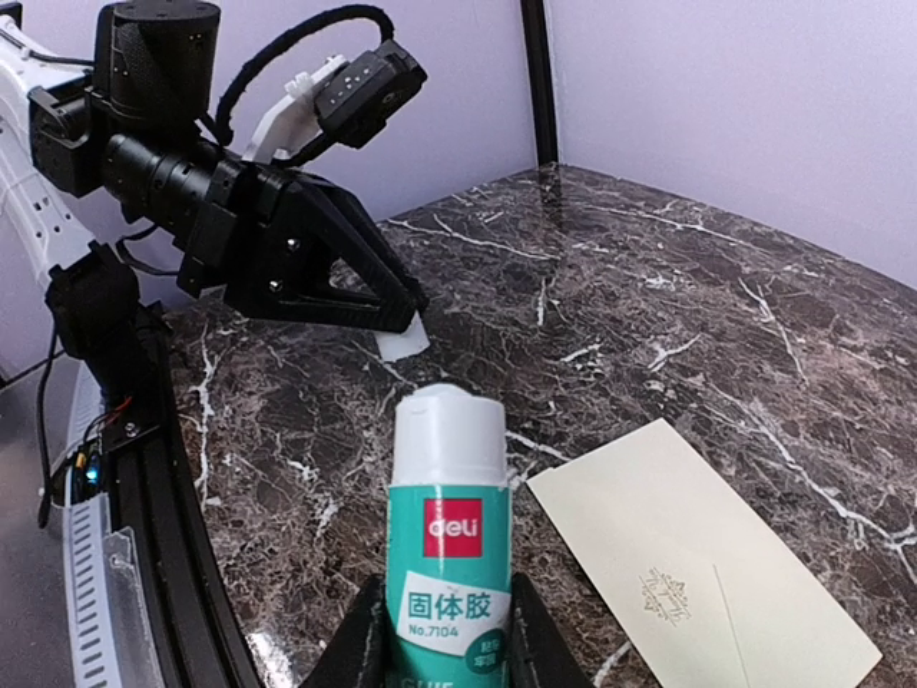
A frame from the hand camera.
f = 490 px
<question>width check, the small white cap @ (450, 430) vs 4 centimetres: is it wider
(yes/no)</question>
<answer>no</answer>
<question>Is the small white cap @ (450, 430) nearer to the camera than the envelope @ (714, 601), or the other way round? Answer in a sentence.</question>
<answer>The small white cap is closer.</answer>
<question>Along the viewing direction, how far away is the glue stick @ (447, 584)? [centimetres] Tell me briefly.</question>
<answer>7.4 centimetres from the camera.</answer>
